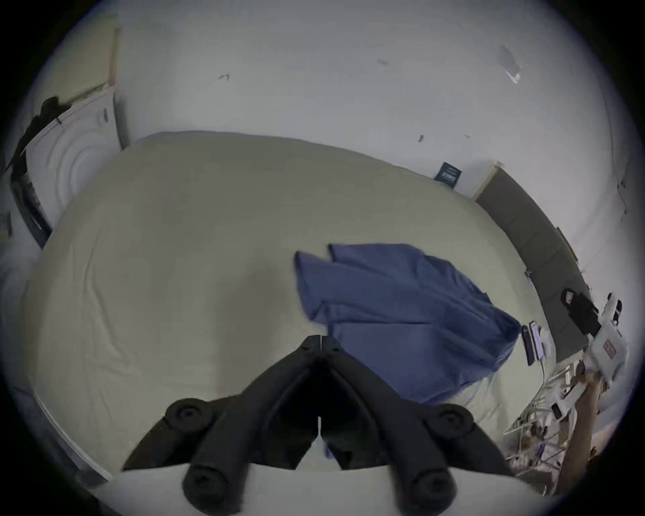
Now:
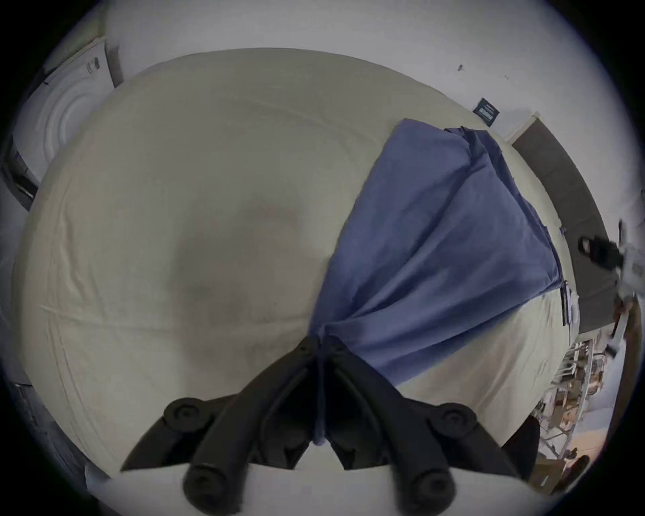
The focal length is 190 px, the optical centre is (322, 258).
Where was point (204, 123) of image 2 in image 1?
[197, 248]
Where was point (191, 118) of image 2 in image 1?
[187, 239]
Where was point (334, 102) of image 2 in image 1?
[291, 226]
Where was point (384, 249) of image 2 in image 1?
hidden
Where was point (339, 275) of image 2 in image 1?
hidden
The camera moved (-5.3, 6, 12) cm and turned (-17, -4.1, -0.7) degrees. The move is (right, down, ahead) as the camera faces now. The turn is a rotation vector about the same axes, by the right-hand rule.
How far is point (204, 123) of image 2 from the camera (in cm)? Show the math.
Match in image 1: (197, 248)
Lens distortion: too large to triangulate
Depth by eye ≈ 16.4 cm
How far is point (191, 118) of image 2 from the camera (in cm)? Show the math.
Match in image 1: (187, 239)
Lens distortion: too large to triangulate
Depth by eye ≈ 16.5 cm
